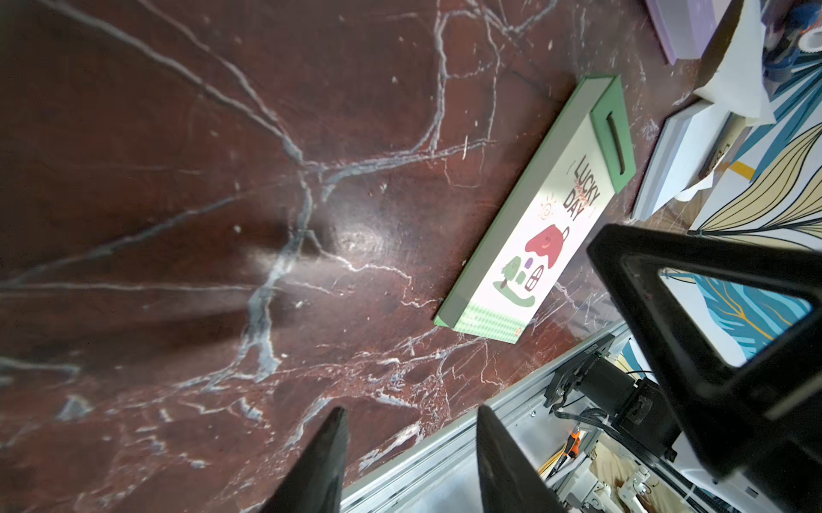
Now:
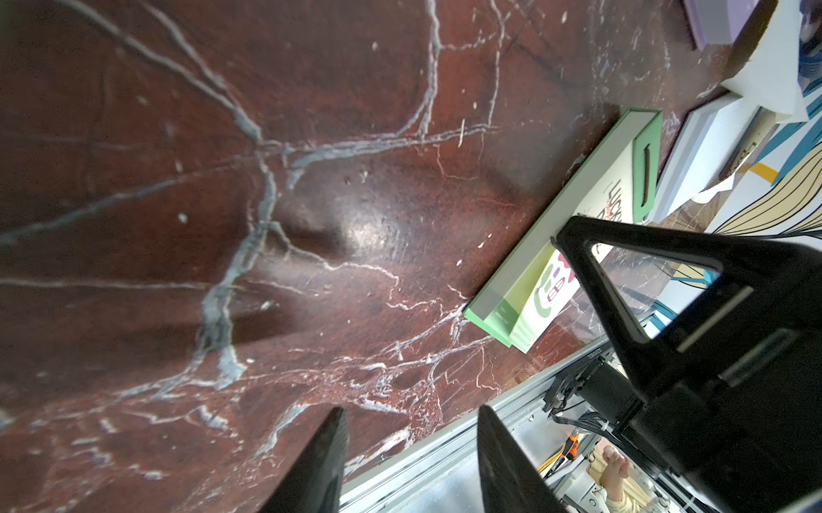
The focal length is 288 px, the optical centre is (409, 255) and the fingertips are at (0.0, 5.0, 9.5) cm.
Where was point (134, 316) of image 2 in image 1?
[194, 315]
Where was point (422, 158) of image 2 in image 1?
[432, 170]
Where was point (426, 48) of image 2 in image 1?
[435, 78]
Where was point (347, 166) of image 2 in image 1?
[370, 180]
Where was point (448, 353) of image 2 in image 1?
[455, 348]
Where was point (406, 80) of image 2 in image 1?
[419, 105]
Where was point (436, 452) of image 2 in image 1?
[444, 448]
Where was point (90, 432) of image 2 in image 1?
[151, 421]
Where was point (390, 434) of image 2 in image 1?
[402, 428]
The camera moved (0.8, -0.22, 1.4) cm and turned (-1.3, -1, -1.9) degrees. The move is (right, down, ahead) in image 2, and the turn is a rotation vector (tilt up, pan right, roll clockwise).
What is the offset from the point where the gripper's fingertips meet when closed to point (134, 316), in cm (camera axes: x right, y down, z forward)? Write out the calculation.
Same point in image 1: (194, 315)
Lens distortion: small
Corrected for the turn = (194, 315) rotated by (1.3, 1, 1.9) degrees = (201, 301)
Parallax in x = 201 − 134 = 67 px
Pixels from centre = 201 − 409 = -208 px
Depth = (focal length × move right − pixels from centre × move ahead) / parallax = (288 × 0.8 − (-208) × 1.4) / 67 = (230.4 − (-291.2)) / 67 = 521.6 / 67 = 7.8 cm
Right of the camera ≈ -7.5 cm
Down from the camera ≈ 1.5 cm
From the fingertips = (right, down, depth) − fingertips = (-7.5, 1.5, 7.8) − (0.0, 5.0, 9.5) = (-7.5, -3.5, -1.7) cm
Between the fingers? no
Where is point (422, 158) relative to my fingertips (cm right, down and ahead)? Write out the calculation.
Same point in image 1: (432, 170)
Lens distortion: small
Corrected for the turn = (432, 170) rotated by (1.3, 1, 1.9) degrees = (440, 164)
Parallax in x = 440 − 422 = 18 px
Pixels from centre = 440 − 409 = 31 px
Depth = (focal length × move right − pixels from centre × move ahead) / parallax = (288 × 0.8 − 31 × 1.4) / 18 = (230.4 − 43.4) / 18 = 187 / 18 = 10.4 cm
Right of the camera ≈ 0.5 cm
Down from the camera ≈ -3.3 cm
From the fingertips = (right, down, depth) − fingertips = (0.5, -3.3, 10.4) − (0.0, 5.0, 9.5) = (0.5, -8.3, 0.9) cm
Between the fingers? no
